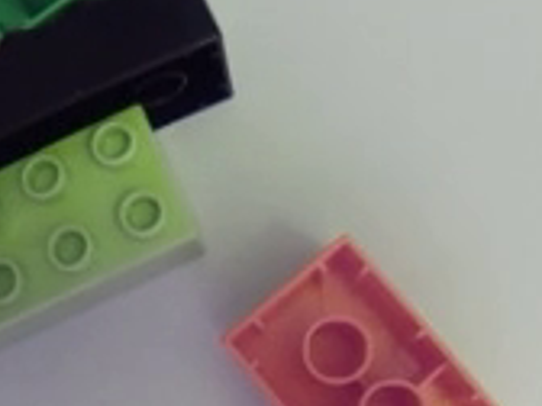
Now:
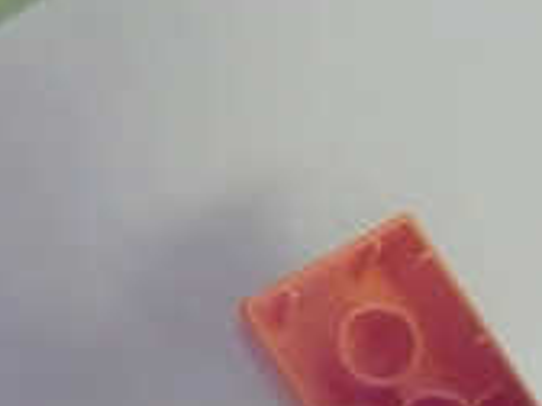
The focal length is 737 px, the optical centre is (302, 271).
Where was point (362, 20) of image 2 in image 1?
out of view
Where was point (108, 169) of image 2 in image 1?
out of view
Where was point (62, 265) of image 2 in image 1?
out of view
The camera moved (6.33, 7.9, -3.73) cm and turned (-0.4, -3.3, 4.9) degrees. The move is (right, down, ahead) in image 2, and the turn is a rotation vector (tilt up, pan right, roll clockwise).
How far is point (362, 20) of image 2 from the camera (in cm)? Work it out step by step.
Same point in image 1: out of view, so can't triangulate
Estimated depth ~ 19.1 cm
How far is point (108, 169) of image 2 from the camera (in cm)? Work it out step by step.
Same point in image 1: out of view, so can't triangulate
Estimated depth ~ 18.9 cm
